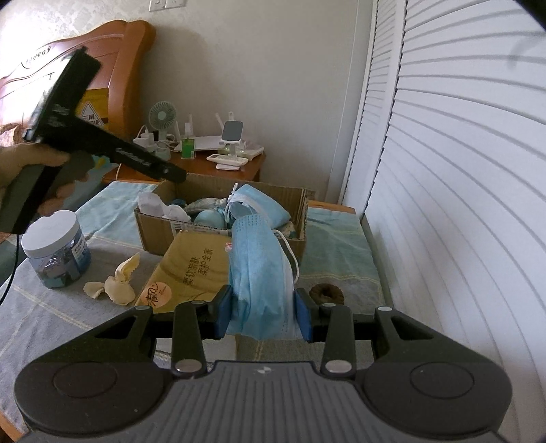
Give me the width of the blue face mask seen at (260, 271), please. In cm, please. about 3.5 centimetres
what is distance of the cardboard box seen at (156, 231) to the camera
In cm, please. about 31.6 centimetres
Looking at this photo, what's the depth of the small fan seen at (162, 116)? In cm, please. about 75.2 centimetres
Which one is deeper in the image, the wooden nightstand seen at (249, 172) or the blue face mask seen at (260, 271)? the wooden nightstand
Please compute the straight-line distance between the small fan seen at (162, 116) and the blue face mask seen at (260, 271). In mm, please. about 825 millimetres
